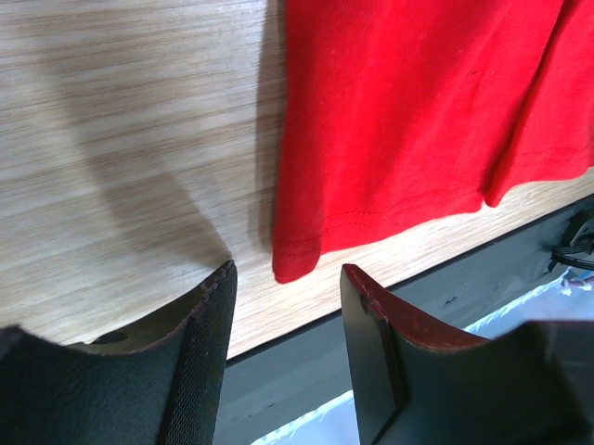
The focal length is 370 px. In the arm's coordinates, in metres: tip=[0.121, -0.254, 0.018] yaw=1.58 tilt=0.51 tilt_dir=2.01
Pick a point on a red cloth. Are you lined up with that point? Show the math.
Red cloth: pixel (430, 106)
Going straight down, the gripper lands at: (289, 269)
Error right in the picture ≈ 0.057 m
Error up in the picture ≈ 0.059 m
Picture right, in the arm's axes = (cos(yaw), sin(yaw)) = (cos(1.58), sin(1.58)) = (-0.009, 1.000)
Picture up, in the arm's axes = (-sin(yaw), cos(yaw)) = (-1.000, -0.009)
Move = error right × picture right + error up × picture up = 0.057 × (-0.009, 1.000) + 0.059 × (-1.000, -0.009) = (-0.060, 0.056) m
Goal = tip + move = (0.121, -0.254) + (-0.060, 0.056) = (0.061, -0.198) m
Length of the move = √((-0.060)² + 0.056²) = 0.082 m
Lined up (within 0.02 m)? 0.082 ≥ 0.02, so no
